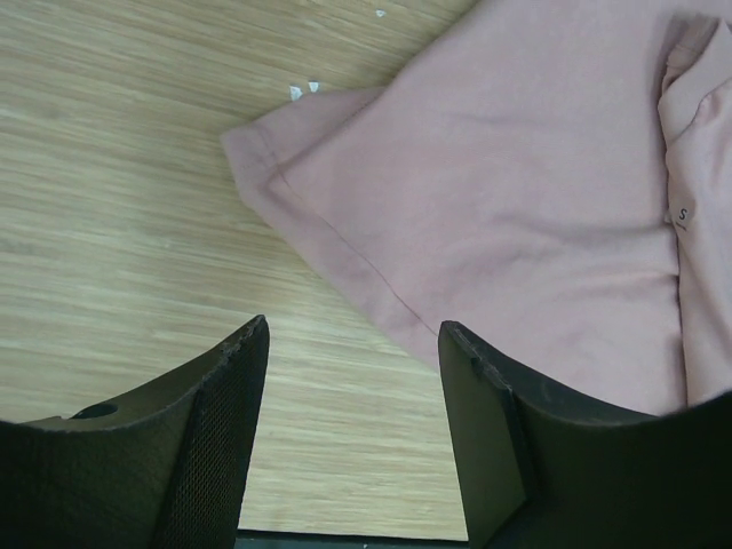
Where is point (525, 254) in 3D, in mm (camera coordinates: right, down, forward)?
(98, -14, 277)

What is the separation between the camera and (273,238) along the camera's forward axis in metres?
0.25

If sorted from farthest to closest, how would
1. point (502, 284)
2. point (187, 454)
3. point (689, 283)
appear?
point (689, 283) > point (502, 284) > point (187, 454)

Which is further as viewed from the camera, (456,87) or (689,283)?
(689,283)

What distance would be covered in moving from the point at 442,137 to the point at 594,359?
0.18 meters

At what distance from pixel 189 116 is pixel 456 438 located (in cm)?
19.9

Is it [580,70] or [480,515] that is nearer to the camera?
[480,515]

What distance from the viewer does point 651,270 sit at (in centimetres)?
29.8

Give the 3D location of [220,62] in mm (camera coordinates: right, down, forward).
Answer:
(-74, -108, 224)

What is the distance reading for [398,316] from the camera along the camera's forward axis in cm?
26.8

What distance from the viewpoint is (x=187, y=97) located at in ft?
0.74

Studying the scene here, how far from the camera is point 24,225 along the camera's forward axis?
0.22 m

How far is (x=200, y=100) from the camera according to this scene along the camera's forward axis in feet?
0.74

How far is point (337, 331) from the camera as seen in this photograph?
0.865 feet

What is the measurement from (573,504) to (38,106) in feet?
0.87

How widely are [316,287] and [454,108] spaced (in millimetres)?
128

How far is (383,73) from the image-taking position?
24.1 centimetres

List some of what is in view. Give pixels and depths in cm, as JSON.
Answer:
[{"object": "small white size tag", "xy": [683, 215], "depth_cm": 29.4}]
